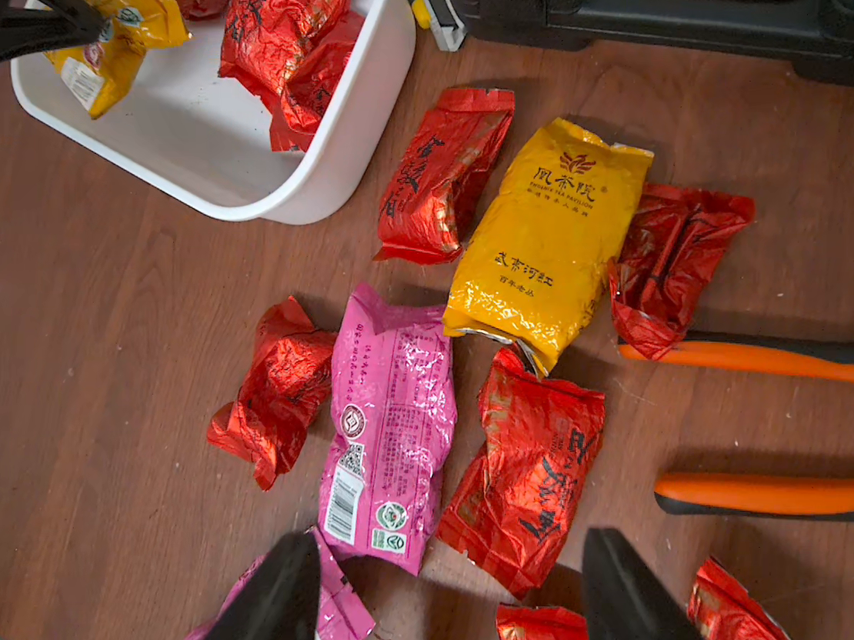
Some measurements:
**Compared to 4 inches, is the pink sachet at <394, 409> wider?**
Nope

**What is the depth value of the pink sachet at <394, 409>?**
9.5 inches

